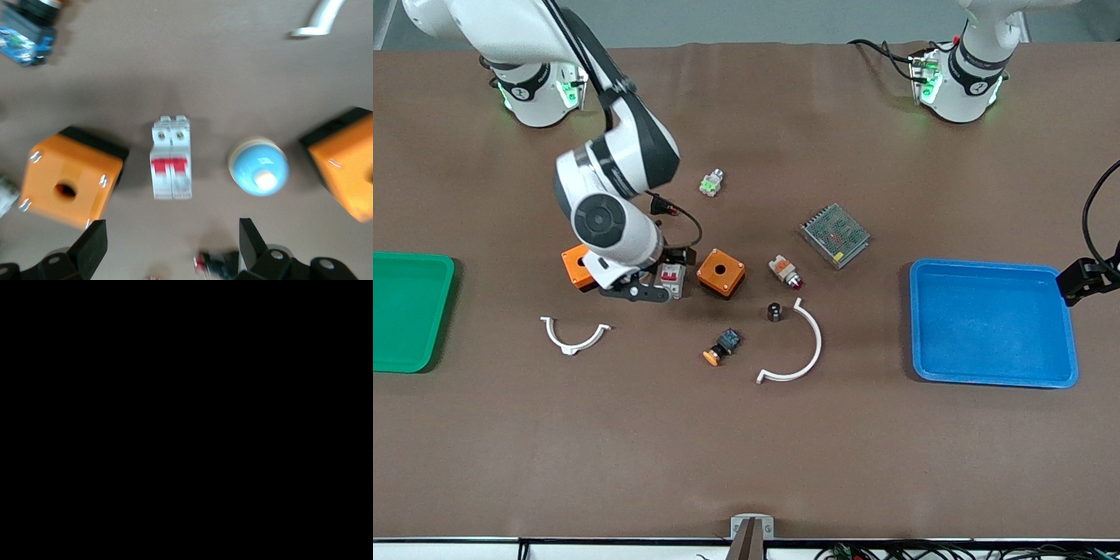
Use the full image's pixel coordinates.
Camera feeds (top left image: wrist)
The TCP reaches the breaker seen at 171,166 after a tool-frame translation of 0.3 centimetres left, 3.4 centimetres up and 3.8 centimetres forward.
